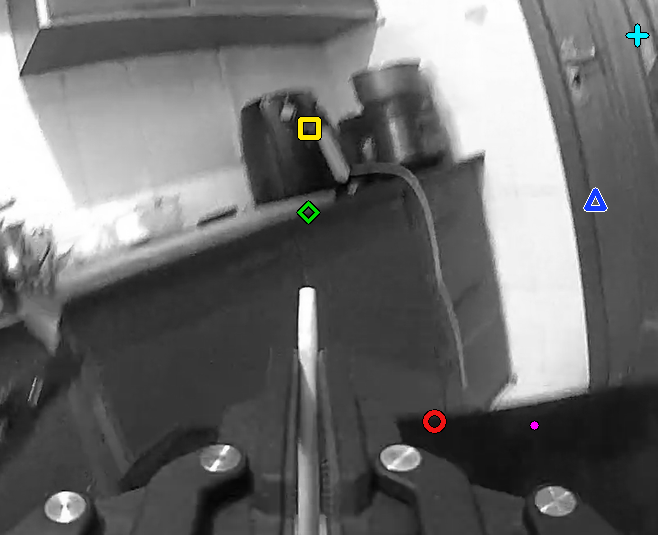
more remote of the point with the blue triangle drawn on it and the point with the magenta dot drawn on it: the point with the blue triangle drawn on it
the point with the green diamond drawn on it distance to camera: 0.990 m
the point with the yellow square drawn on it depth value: 1.261 m
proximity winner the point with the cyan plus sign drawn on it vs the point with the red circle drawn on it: the point with the red circle drawn on it
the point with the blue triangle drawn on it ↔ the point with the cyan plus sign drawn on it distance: 0.471 m
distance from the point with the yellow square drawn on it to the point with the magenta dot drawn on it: 1.000 m
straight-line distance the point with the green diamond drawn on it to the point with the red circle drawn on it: 0.581 m
